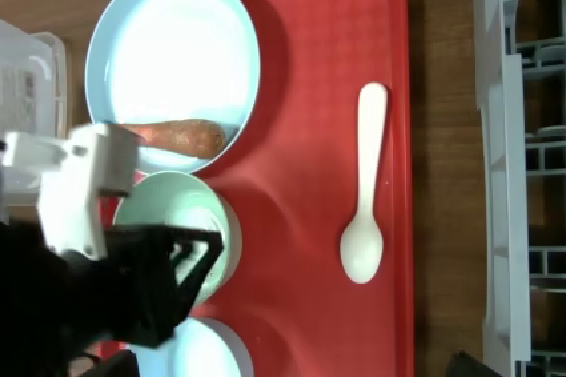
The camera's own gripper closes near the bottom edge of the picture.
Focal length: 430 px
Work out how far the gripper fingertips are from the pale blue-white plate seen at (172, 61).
38.7 cm
